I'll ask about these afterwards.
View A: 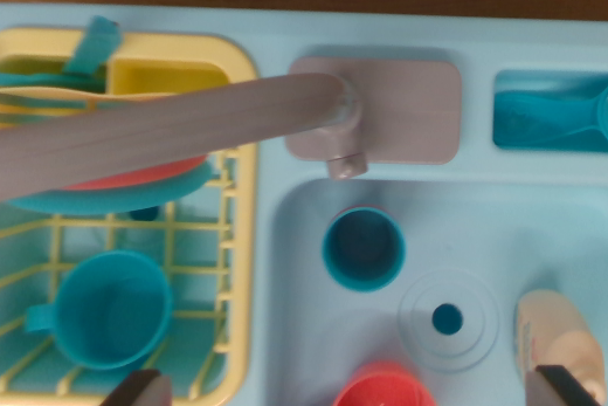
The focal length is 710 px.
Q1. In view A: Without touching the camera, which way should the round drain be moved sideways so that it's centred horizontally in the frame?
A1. left

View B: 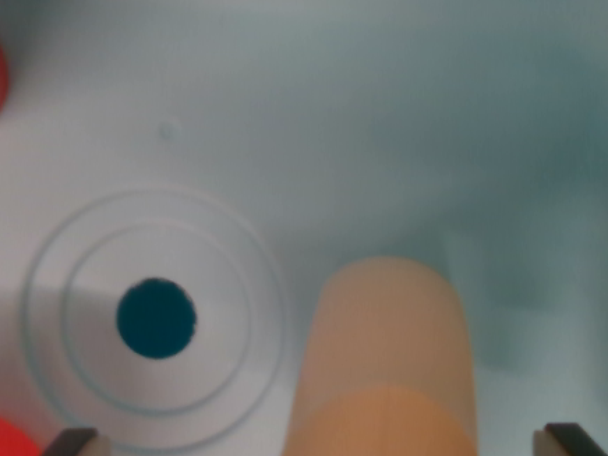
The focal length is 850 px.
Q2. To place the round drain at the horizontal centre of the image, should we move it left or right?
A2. right

